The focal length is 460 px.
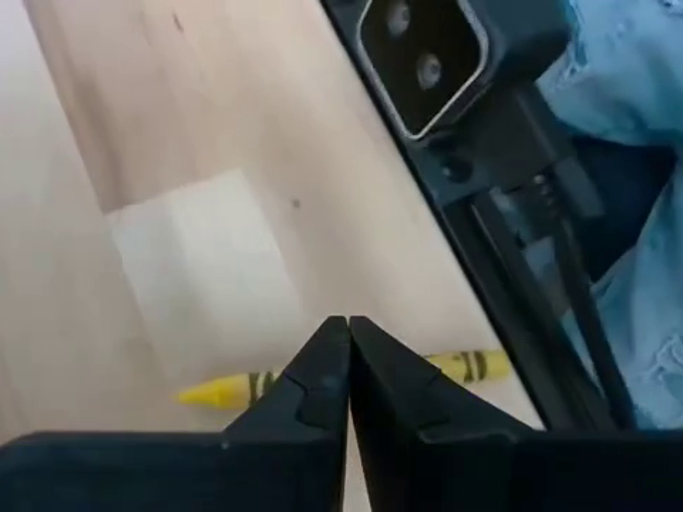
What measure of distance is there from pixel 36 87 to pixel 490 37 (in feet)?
0.433

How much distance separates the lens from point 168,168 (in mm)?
137

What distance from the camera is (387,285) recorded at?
14.1 cm

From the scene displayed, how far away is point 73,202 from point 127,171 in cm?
1.8

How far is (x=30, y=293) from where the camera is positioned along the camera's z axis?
0.391 feet

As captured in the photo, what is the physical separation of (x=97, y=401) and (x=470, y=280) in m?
0.112

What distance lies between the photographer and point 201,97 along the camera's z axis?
14.5cm

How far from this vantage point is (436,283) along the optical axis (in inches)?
5.68

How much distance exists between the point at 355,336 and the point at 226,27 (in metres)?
0.119

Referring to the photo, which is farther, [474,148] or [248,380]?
[474,148]

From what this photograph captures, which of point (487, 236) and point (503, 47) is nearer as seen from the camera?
point (503, 47)

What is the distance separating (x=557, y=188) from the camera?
0.435ft

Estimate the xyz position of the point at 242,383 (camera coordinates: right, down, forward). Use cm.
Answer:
(-2.6, 3.4, 12.0)

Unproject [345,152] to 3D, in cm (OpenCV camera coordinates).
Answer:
(0.1, -3.3, 15.1)

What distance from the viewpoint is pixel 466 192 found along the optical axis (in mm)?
147

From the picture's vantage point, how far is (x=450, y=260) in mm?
147

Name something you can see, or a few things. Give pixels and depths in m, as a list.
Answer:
- yellow crayon (211, 387): 0.118 m
